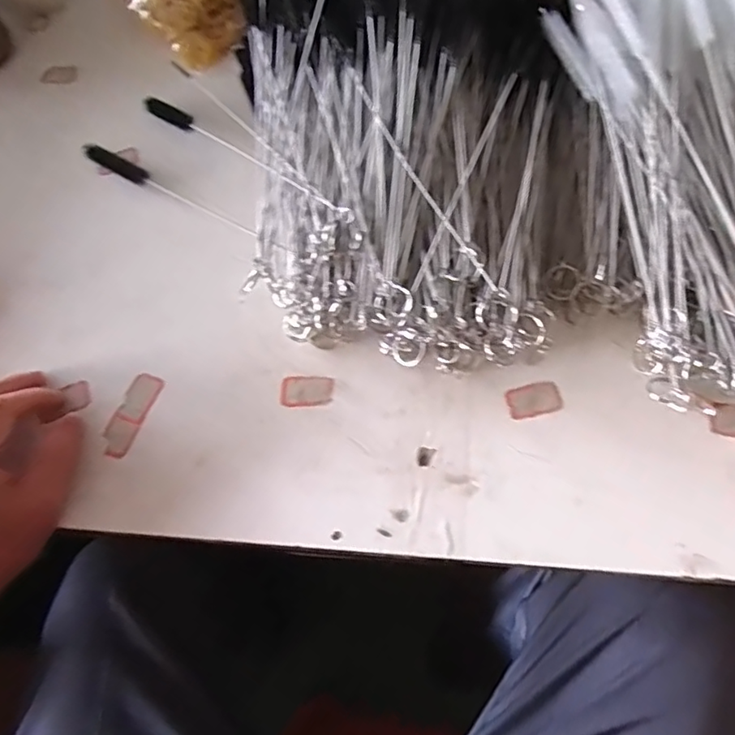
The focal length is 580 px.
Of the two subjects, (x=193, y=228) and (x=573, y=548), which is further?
(x=193, y=228)

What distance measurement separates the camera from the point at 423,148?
15.99 inches

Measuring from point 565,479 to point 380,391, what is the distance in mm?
136

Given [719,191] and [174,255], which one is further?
[174,255]

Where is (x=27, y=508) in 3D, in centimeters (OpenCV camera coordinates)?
(-20.8, 8.6, 37.4)

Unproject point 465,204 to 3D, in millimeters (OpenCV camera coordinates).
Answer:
(69, -114, 398)

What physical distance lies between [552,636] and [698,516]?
0.139m

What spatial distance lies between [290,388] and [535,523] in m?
0.188

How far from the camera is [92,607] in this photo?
52.4cm

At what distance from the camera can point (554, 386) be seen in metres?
0.391

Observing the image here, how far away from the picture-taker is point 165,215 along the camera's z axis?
501 mm

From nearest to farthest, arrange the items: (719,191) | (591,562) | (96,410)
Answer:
(591,562) < (719,191) < (96,410)

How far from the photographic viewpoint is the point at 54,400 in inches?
16.26

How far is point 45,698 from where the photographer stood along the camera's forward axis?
0.479 metres

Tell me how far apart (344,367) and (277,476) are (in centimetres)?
8.8

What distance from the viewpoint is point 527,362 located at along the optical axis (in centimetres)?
39.9

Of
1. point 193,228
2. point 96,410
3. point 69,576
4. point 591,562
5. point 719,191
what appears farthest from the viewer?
point 69,576

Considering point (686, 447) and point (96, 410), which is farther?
point (96, 410)

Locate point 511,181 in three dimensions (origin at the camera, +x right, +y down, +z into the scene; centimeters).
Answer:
(10.6, -13.6, 41.5)

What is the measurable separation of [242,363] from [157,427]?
7.1cm

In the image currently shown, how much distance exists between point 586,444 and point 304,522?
189 mm

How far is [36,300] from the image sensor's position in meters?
0.510

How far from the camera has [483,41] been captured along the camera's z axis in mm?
424
